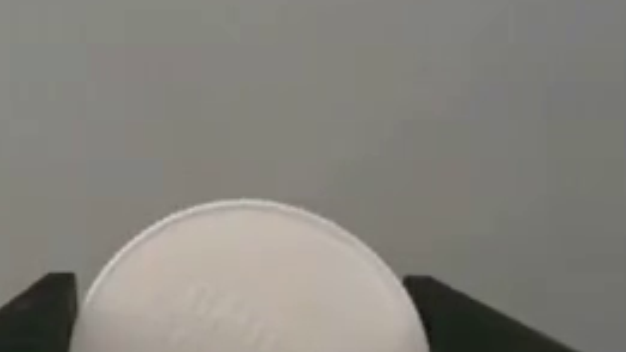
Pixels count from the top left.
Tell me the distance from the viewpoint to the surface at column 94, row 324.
95 mm
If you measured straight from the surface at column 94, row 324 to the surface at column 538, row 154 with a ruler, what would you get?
114 mm
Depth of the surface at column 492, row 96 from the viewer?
177 mm
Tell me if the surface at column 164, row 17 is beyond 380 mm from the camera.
No
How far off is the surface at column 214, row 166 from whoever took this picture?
166 mm
